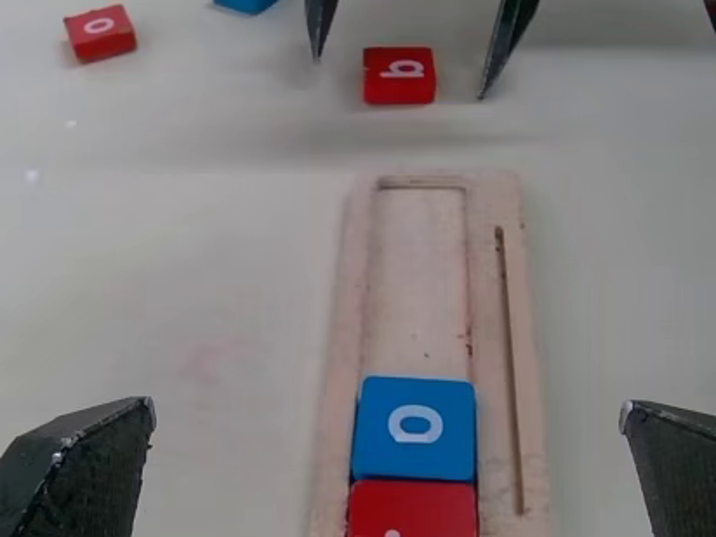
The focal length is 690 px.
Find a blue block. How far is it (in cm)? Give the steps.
Position in the image: (414, 433)
Edges: (355, 427), (475, 430)
Size in the image = sqrt((475 - 355)^2 + (430 - 427)^2) = 120 px
True size ≈ 3.1 cm
Distance from the camera = focal length * true size / size in the image = 690 * 3.1 / 120 = 17.8 cm
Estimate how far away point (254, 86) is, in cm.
29.6
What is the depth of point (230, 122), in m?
0.28
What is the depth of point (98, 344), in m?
0.21
